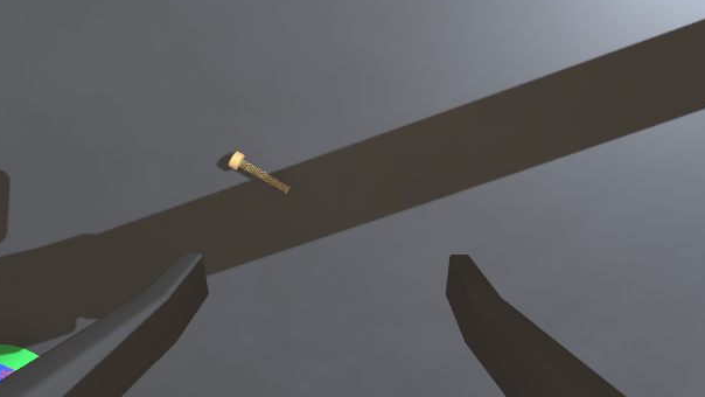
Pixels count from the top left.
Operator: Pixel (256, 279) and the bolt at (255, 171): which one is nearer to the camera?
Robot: the bolt at (255, 171)
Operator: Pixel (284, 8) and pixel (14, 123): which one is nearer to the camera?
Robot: pixel (284, 8)
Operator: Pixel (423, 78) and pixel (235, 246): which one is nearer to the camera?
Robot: pixel (423, 78)
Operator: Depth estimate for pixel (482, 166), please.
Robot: 191 millimetres
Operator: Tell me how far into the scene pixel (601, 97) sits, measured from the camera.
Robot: 174 millimetres
